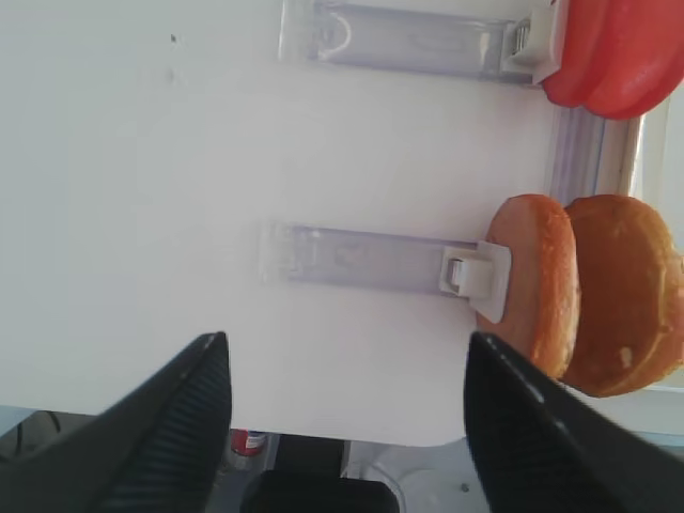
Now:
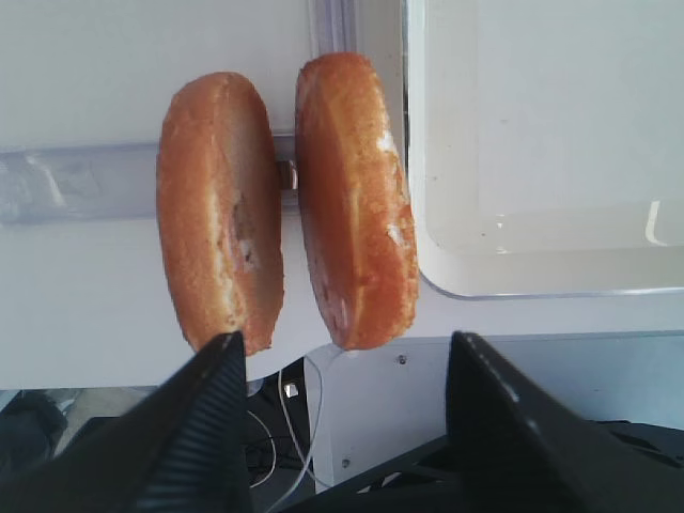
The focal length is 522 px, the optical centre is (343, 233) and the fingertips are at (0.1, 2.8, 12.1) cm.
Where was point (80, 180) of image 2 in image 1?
[353, 255]
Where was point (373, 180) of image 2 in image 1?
[673, 265]
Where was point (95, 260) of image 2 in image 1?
[348, 319]
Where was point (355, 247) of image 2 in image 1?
[659, 306]
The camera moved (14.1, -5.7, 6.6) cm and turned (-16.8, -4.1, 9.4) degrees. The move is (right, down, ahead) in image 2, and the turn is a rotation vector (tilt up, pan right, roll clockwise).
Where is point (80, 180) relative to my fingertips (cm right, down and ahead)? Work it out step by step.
In image 1: (353, 255)
Lens distortion: small
With the camera's turn undone = (353, 255) rotated by (16.8, 4.1, -9.4) degrees = (382, 94)
Shift in x = 382 − 80 = 302 px
Pixels from centre = 382 − 343 = 39 px
Depth = (focal length × move right − pixels from centre × move ahead) / shift = (522 × 14.1 − 39 × 6.6) / 302 = (7360.2 − 257.4) / 302 = 7102.8 / 302 = 23.5 cm
Right of the camera = (x − centre x) × depth / focal length = (80 − 343) × 23.5 / 522 = -11.8 cm
Down from the camera = (y − centre y) × depth / focal length = (180 − 233) × 23.5 / 522 = -2.4 cm
Offset = (right, down, depth) − fingertips = (-11.8, -2.4, 23.5) − (0.1, 2.8, 12.1) = (-11.9, -5.2, 11.4) cm
If I closed now, would that point be between the fingertips? no
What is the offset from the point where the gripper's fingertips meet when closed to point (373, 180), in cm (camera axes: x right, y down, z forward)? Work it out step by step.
In image 1: (673, 265)
Lens distortion: small
With the camera's turn undone = (673, 265) rotated by (16.8, 4.1, -9.4) degrees = (731, 44)
Shift in x = 731 − 373 = 358 px
Pixels from centre = 731 − 343 = 388 px
Depth = (focal length × move right − pixels from centre × move ahead) / shift = (522 × 14.1 − 388 × 6.6) / 358 = (7360.2 − 2560.8) / 358 = 4799.4 / 358 = 13.4 cm
Right of the camera = (x − centre x) × depth / focal length = (373 − 343) × 13.4 / 522 = 0.8 cm
Down from the camera = (y − centre y) × depth / focal length = (180 − 233) × 13.4 / 522 = -1.4 cm
Offset = (right, down, depth) − fingertips = (0.8, -1.4, 13.4) − (0.1, 2.8, 12.1) = (0.7, -4.2, 1.3) cm
If I closed now, would that point be between the fingertips? no
